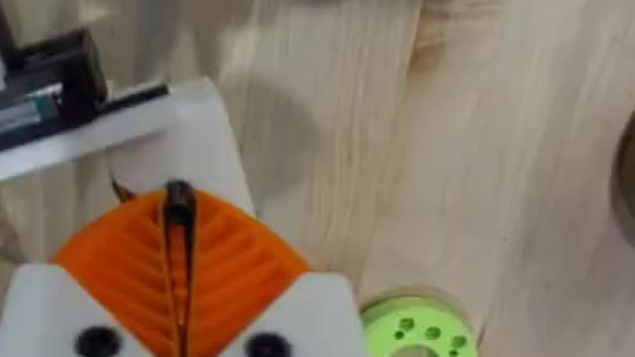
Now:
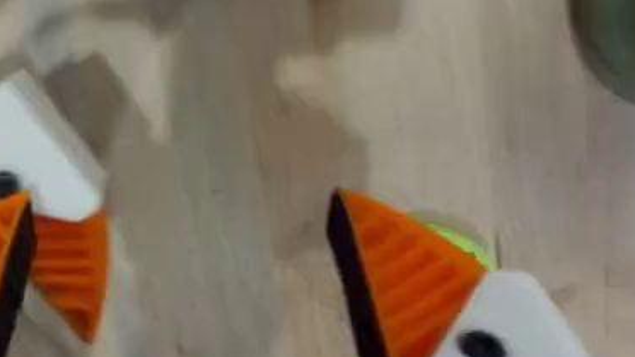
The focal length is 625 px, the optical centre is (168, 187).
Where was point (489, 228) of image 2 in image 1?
[480, 318]
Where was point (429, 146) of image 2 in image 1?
[458, 232]
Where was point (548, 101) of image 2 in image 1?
[570, 225]
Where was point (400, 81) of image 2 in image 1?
[456, 166]
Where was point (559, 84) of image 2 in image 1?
[584, 213]
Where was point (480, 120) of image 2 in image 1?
[509, 223]
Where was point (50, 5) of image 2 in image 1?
out of view
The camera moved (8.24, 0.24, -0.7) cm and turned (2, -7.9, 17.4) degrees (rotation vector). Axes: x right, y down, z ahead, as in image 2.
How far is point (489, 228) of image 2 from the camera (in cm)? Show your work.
In image 1: (480, 318)
Lens distortion: small
Without the rotation = (480, 318) rotated by (-2, 7.9, -17.4) degrees = (629, 230)
Shift in x = 629 − 489 = 140 px
Pixels from centre = 629 − 168 = 461 px
Depth = (focal length × move right − pixels from centre × move ahead) / shift = (625 × 8.24 − 461 × (-0.7)) / 140 = (5150 − (-322.7)) / 140 = 5472.7 / 140 = 39.1 cm
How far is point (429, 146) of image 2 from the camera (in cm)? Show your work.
In image 1: (458, 232)
Lens distortion: small
Without the rotation = (458, 232) rotated by (-2, 7.9, -17.4) degrees = (573, 148)
Shift in x = 573 − 429 = 144 px
Pixels from centre = 573 − 168 = 405 px
Depth = (focal length × move right − pixels from centre × move ahead) / shift = (625 × 8.24 − 405 × (-0.7)) / 144 = (5150 − (-283.5)) / 144 = 5433.5 / 144 = 37.7 cm
